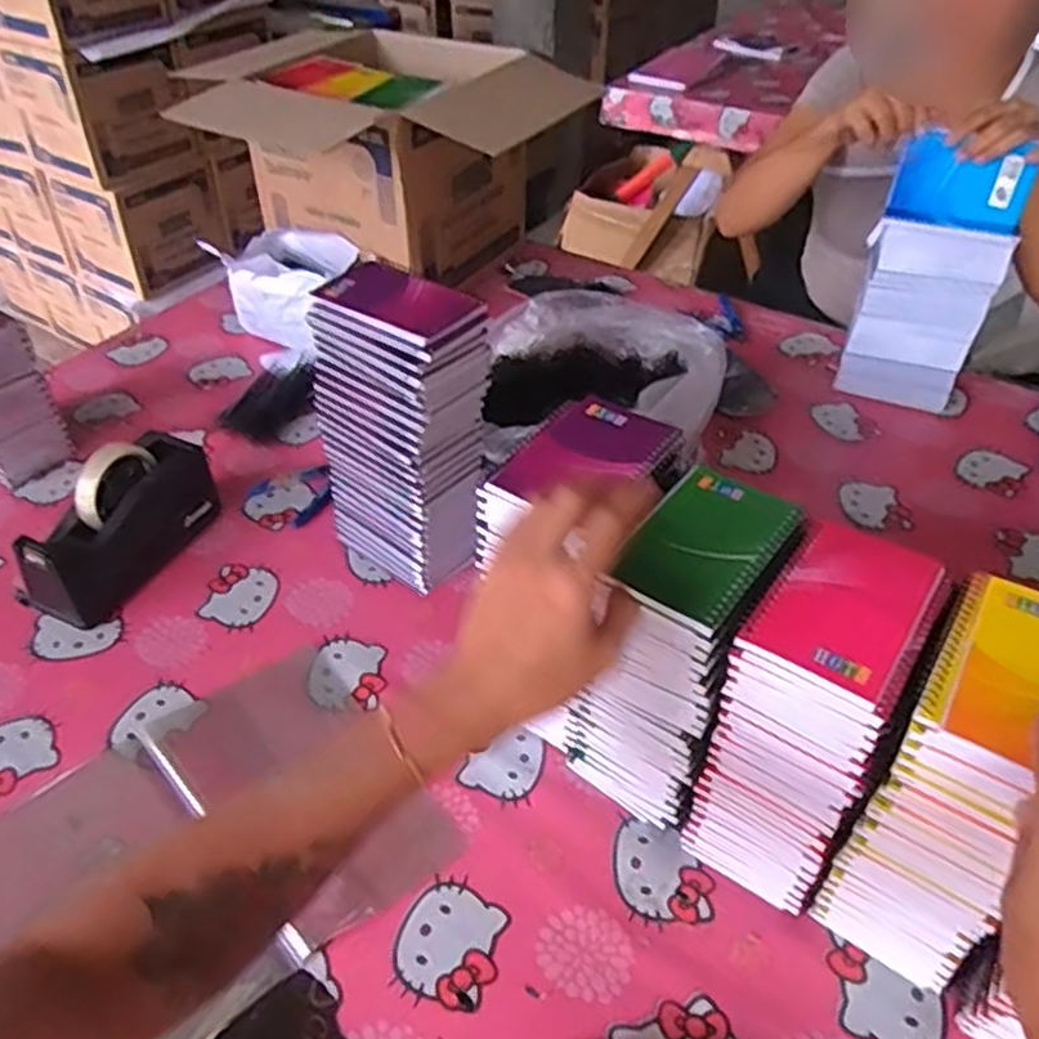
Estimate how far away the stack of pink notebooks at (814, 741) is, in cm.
57.8
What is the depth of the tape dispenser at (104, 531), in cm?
83.0
